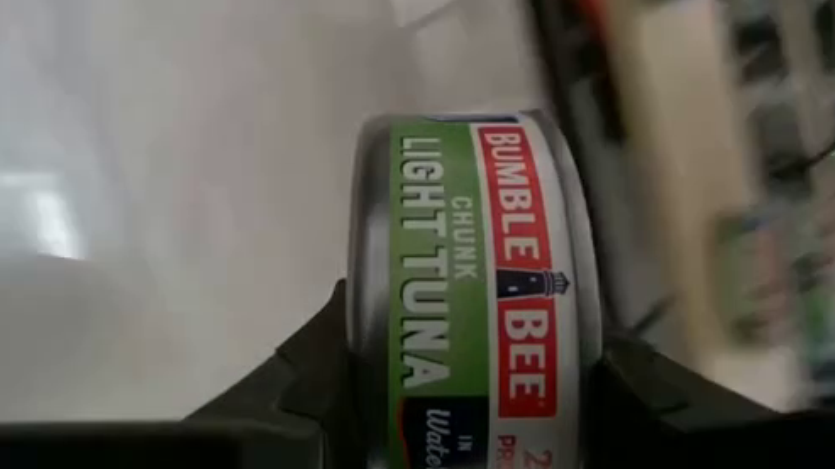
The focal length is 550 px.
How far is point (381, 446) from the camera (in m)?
0.076
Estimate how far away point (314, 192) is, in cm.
30.0
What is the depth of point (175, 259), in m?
0.237
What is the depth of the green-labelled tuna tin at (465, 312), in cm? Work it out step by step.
Physical size: about 3.8 cm
Endpoints: (346, 312), (600, 312)
Size in the image = 600 - 346 = 254 px
Depth = focal length * physical size / size in the image = 550 * 3.8 / 254 = 8.2 cm
